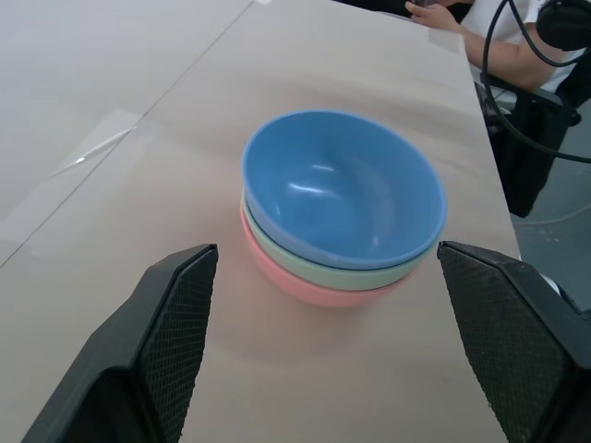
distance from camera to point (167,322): 3 inches
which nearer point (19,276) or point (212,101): Point (19,276)
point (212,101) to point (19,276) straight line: 10 inches
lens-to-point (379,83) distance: 20 inches
